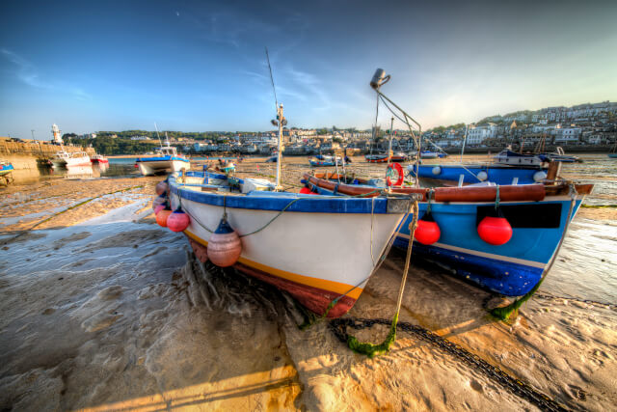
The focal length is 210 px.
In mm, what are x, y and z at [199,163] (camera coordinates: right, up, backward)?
(-24200, 9381, -47344)

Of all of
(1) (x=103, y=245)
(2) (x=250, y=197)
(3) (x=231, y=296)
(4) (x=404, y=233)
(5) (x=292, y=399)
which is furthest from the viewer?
(1) (x=103, y=245)

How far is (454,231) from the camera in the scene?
412cm

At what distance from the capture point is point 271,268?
3799 millimetres

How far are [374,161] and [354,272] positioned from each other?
41.7 m

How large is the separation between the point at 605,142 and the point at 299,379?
89299 mm

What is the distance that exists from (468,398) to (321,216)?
261 centimetres

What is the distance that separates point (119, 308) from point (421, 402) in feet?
16.3

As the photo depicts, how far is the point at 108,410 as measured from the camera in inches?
92.1

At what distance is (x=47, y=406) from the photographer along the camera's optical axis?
237cm

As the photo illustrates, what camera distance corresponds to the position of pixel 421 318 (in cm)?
354

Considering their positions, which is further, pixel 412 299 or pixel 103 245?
pixel 103 245

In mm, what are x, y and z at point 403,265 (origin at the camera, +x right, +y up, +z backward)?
(2343, -1475, -5281)

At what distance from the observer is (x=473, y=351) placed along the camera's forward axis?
2.92 meters

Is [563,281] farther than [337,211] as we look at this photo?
Yes

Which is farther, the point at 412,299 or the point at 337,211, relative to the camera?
the point at 412,299

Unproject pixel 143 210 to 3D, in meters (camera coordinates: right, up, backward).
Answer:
(-7.99, -0.23, -10.34)

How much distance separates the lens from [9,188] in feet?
55.0

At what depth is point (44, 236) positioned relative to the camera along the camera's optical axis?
22.7 ft

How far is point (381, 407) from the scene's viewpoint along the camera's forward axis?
2.30 meters

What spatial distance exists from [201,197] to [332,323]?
132 inches

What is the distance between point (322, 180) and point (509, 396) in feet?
16.9

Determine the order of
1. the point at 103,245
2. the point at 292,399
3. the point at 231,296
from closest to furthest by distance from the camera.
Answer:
the point at 292,399 → the point at 231,296 → the point at 103,245
